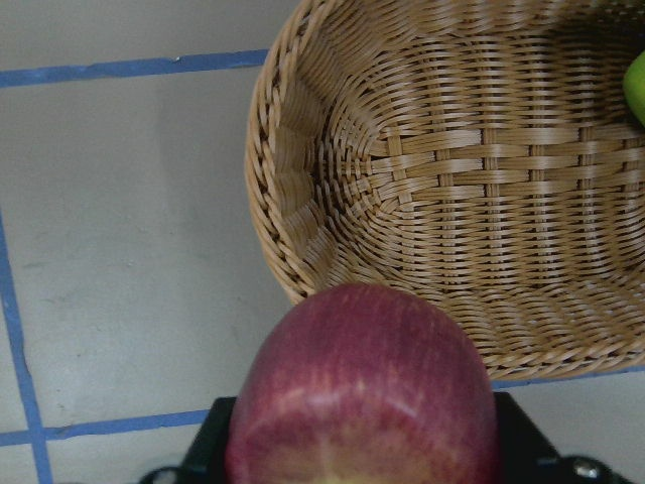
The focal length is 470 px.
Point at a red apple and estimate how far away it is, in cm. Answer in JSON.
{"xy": [366, 390], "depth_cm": 11.0}
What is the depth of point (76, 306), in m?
0.313
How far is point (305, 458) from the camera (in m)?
0.110
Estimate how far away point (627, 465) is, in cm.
35.9
